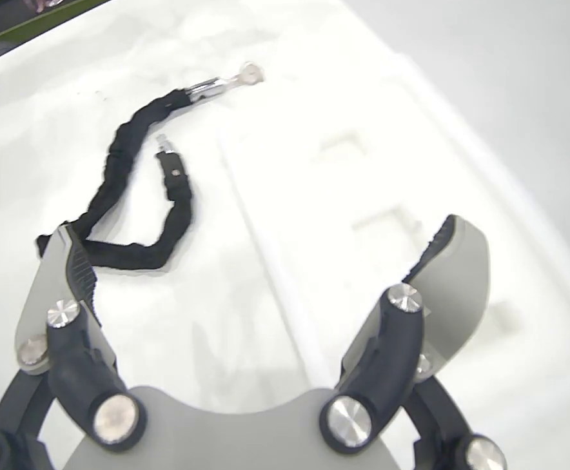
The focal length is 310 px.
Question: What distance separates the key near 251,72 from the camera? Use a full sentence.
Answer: Along the camera's viewing axis, the key near 251,72 is 14.4 in out.

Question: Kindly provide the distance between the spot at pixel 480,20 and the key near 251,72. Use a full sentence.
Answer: The direct distance between the spot at pixel 480,20 and the key near 251,72 works out to 52.2 in.

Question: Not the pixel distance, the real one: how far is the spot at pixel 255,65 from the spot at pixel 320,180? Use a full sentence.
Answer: A straight line from the spot at pixel 255,65 to the spot at pixel 320,180 would be 7.9 in long.

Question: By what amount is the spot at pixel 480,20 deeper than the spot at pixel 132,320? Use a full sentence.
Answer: Seen from the camera, the spot at pixel 480,20 lies further off than the spot at pixel 132,320 by about 35.8 in.

